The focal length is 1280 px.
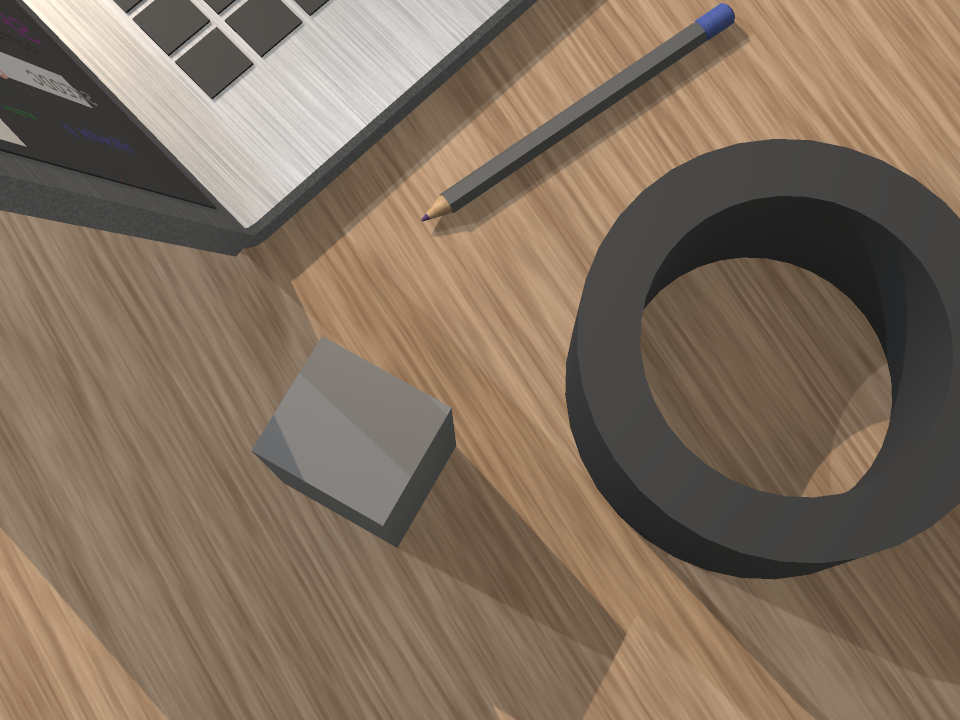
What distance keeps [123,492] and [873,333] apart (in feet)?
0.70

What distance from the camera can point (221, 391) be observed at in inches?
14.07

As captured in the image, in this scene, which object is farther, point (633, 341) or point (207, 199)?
point (207, 199)

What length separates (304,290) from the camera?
1.196ft

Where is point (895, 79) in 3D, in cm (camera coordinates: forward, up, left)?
(38.0, 8.4, -12.4)

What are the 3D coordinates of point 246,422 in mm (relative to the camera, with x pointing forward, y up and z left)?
(355, -17, 65)

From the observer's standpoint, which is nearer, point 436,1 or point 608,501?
point 608,501

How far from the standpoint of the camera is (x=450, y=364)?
0.36 metres

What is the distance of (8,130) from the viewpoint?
267 mm

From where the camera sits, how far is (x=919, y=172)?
37.3 cm

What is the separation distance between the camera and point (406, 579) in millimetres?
345

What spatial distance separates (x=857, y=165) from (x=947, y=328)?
47 millimetres

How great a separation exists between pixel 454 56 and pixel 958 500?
0.604 feet

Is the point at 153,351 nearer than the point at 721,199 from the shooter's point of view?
No

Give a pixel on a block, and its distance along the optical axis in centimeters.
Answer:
[358, 441], 30.2 centimeters

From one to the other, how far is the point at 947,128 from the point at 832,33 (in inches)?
1.75

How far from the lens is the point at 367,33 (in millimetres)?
370

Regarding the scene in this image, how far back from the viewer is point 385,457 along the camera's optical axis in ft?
0.99
